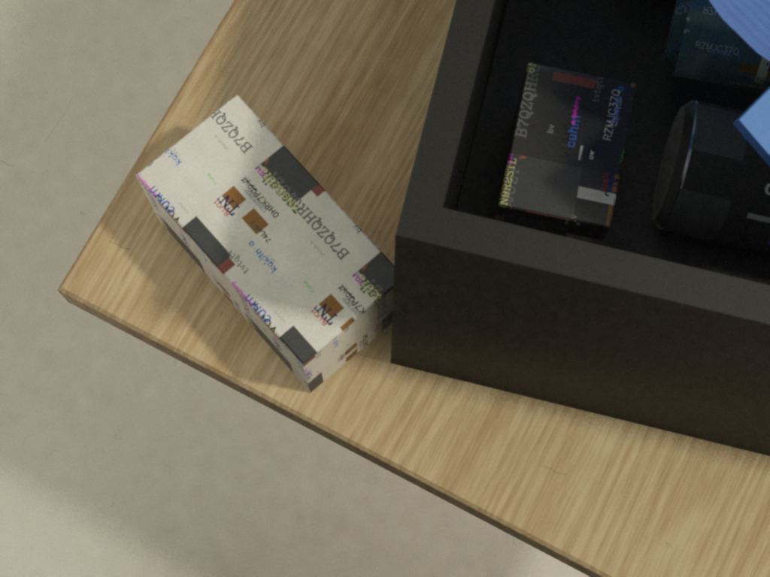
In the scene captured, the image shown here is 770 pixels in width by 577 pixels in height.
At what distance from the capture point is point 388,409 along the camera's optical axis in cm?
67.2

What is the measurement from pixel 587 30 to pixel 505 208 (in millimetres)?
152

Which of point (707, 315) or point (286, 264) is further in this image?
point (286, 264)

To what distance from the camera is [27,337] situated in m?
1.366

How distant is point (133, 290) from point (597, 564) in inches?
10.67

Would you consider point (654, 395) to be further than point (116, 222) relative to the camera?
No

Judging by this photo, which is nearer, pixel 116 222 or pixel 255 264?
pixel 255 264

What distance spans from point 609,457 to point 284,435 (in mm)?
710

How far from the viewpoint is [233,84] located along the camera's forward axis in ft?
2.354

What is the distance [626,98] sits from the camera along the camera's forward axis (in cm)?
63.6

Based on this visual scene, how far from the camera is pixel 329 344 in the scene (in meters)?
0.613

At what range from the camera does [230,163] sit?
24.78 inches

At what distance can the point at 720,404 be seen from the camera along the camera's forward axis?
588 mm

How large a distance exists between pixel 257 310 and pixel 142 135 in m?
0.854

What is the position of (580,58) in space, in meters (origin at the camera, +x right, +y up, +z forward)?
(0.105, 0.123, 0.719)

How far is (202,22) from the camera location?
1.457 meters

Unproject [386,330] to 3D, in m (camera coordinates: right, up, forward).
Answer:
(0.001, -0.021, 0.683)
